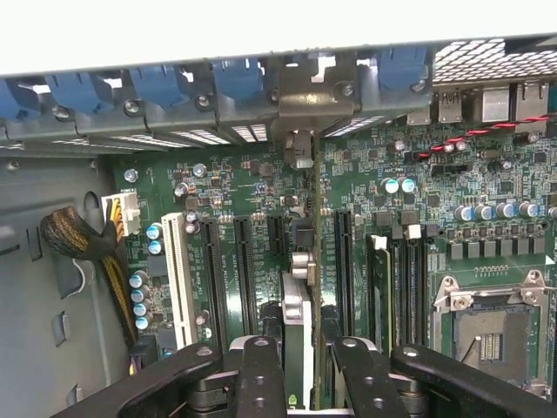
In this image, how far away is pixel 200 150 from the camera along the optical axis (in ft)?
0.672

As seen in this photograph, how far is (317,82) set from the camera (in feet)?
0.319

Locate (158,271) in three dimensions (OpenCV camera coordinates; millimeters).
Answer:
(-73, 36, 210)

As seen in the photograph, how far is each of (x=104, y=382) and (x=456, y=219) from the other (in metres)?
0.229

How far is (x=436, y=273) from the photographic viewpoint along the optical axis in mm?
218

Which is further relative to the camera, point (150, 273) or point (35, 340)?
point (150, 273)

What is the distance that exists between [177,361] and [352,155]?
6.01 inches

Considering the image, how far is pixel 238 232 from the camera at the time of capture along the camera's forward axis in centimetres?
20.4

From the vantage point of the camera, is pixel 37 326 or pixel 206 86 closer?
pixel 206 86

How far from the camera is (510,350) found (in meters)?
0.224

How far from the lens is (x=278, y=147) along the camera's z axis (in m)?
0.205

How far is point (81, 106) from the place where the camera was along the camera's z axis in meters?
0.088

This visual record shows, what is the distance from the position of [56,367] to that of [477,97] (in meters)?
0.246

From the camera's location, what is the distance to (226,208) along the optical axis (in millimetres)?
210

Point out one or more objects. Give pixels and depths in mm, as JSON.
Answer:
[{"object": "gpu", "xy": [296, 334], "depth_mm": 139}, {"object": "motherboard", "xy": [251, 188], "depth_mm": 209}]

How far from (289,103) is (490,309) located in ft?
0.666

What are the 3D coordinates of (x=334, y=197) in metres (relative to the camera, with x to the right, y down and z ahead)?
(0.035, -0.010, 0.210)

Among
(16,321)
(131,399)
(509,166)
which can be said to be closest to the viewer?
(131,399)
